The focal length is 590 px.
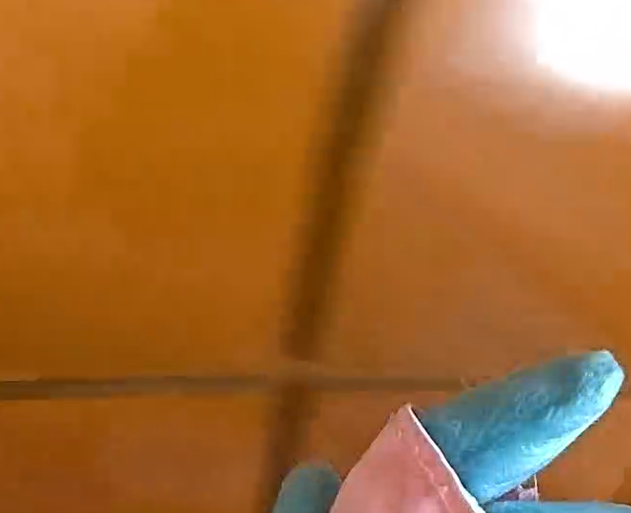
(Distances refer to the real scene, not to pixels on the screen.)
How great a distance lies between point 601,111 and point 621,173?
0.049 metres

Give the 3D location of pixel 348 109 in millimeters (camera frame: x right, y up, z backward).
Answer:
(15, 78, -304)

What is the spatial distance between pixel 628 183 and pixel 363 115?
191 millimetres

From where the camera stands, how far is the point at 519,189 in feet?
1.129

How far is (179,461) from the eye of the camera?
0.368 metres

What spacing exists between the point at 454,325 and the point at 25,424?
285mm

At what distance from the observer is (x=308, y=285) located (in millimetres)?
340

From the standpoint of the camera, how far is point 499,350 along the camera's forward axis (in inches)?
15.55

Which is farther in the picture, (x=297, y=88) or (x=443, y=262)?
(x=443, y=262)

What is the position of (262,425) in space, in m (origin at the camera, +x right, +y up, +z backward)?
(-0.036, -0.110, -0.373)

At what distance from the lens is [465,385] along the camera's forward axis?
401 mm

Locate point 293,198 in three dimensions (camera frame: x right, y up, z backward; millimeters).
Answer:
(-12, 32, -317)

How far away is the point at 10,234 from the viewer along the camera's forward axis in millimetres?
284

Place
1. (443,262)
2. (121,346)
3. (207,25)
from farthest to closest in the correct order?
(443,262) > (121,346) > (207,25)

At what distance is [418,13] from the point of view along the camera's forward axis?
0.288m

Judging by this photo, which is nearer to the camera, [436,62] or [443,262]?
[436,62]

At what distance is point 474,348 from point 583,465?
211 millimetres

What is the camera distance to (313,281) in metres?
0.341

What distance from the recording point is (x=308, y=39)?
0.283 metres

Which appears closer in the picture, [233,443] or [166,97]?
[166,97]

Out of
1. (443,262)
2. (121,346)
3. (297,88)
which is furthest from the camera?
(443,262)

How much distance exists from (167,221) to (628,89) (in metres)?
0.285

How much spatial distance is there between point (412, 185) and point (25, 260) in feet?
0.706
